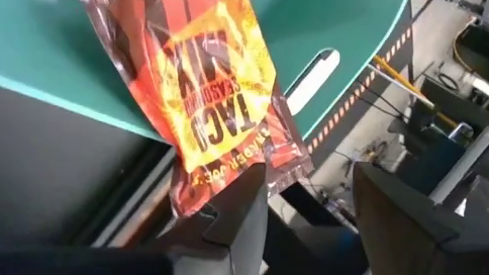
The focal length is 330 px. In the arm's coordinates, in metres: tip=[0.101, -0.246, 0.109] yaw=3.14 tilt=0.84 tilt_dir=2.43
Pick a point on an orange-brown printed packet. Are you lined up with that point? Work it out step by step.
Orange-brown printed packet: at (202, 80)
Going straight down, the gripper lands at: (206, 73)
Offset right in the picture: about -0.003 m
Offset up in the picture: about -0.003 m
Picture right, in the arm's axes = (cos(yaw), sin(yaw)) = (cos(3.14), sin(3.14)) = (-1.000, 0.002)
Picture up, in the arm's axes = (-sin(yaw), cos(yaw)) = (-0.002, -1.000)
Move = offset right * picture right + offset up * picture up = -0.003 * (-1.000, 0.002) + (-0.003) * (-0.002, -1.000) = (0.003, 0.003) m
New position = tip + move = (0.101, -0.246) + (0.003, 0.003) = (0.104, -0.243) m
Distance to move = sqrt(0.003^2 + 0.003^2) = 0.004 m
Lined up (within 0.02 m)? 0.004 < 0.02, so yes
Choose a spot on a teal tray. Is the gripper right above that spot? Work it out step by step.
Teal tray: at (349, 4)
Going straight down, the gripper lands at: (206, 73)
Offset right in the picture: about 0.092 m
Offset up in the picture: about -0.002 m
Picture right, in the arm's axes = (cos(yaw), sin(yaw)) = (cos(3.14), sin(3.14)) = (-1.000, 0.002)
Picture up, in the arm's axes = (-sin(yaw), cos(yaw)) = (-0.002, -1.000)
Move = offset right * picture right + offset up * picture up = 0.092 * (-1.000, 0.002) + (-0.002) * (-0.002, -1.000) = (-0.092, 0.002) m
New position = tip + move = (0.101, -0.246) + (-0.092, 0.002) = (0.009, -0.244) m
Distance to move = sqrt((-0.092)^2 + 0.002^2) = 0.092 m
Lined up (within 0.02 m)? 0.092 >= 0.02, so no
